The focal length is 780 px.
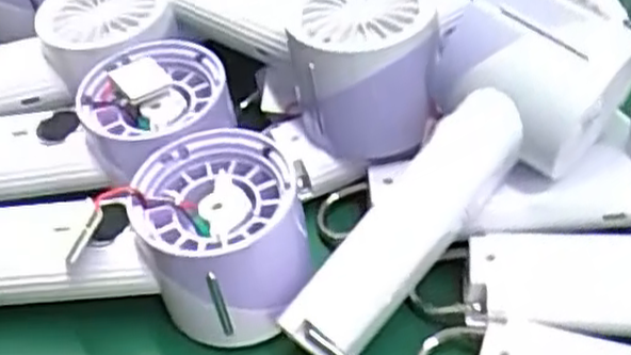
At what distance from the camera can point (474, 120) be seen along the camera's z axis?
30.0 centimetres

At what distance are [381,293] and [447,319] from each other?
1.63 inches

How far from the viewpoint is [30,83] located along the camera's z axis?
1.175 feet

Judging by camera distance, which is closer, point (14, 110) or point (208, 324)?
point (208, 324)

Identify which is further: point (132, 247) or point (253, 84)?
point (253, 84)

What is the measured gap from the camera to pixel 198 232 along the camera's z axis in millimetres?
287

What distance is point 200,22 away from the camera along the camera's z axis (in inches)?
13.90

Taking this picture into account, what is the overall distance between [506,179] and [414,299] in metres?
0.062

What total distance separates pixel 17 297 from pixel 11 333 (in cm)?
1.9

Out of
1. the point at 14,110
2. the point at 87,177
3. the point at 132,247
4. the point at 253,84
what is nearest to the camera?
the point at 132,247

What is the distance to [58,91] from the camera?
353 millimetres

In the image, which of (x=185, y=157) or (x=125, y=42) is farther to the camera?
(x=125, y=42)

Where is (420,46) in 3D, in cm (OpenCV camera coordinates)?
(4.2, -5.2, 31.1)

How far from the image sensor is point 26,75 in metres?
0.362

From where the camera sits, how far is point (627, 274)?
12.00 inches

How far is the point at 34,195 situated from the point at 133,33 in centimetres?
8.3

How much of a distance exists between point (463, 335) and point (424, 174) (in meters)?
0.066

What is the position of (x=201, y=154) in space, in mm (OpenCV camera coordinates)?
(-45, -9, 308)

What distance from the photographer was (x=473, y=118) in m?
0.301

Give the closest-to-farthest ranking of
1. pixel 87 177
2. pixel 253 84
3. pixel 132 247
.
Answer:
pixel 132 247 → pixel 87 177 → pixel 253 84

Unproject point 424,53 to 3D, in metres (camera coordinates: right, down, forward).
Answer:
(0.044, -0.050, 0.316)

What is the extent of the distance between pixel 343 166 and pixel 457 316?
0.082 metres

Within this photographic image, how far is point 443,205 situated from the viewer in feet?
0.965
